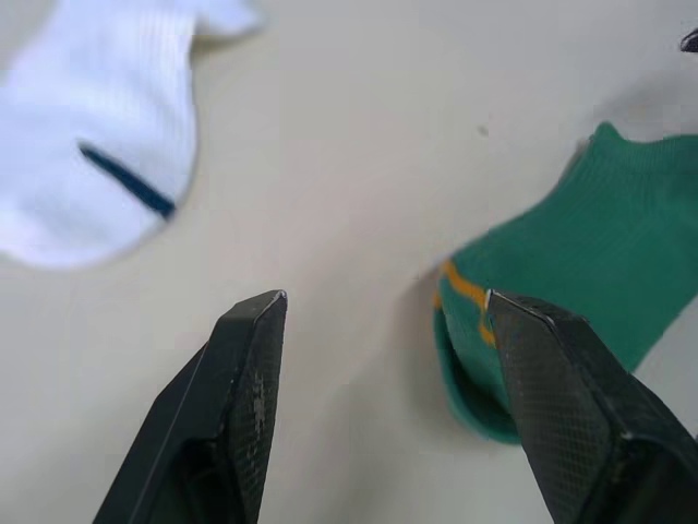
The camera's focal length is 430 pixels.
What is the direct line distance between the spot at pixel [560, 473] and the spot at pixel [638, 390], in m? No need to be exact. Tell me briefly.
Straight-line distance, the spot at pixel [560, 473] to the spot at pixel [638, 390]: 0.02 m.
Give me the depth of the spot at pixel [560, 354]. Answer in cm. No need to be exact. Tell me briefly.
The spot at pixel [560, 354] lies at roughly 7 cm from the camera.
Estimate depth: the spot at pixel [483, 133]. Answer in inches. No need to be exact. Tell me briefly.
The range from the camera to the spot at pixel [483, 133] is 10 in.
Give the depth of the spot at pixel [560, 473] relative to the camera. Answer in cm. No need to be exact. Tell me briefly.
The spot at pixel [560, 473] appears at a camera distance of 7 cm.
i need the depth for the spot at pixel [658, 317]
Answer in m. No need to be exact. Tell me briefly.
The spot at pixel [658, 317] is at a depth of 0.19 m.
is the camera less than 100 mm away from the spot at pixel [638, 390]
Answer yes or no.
Yes
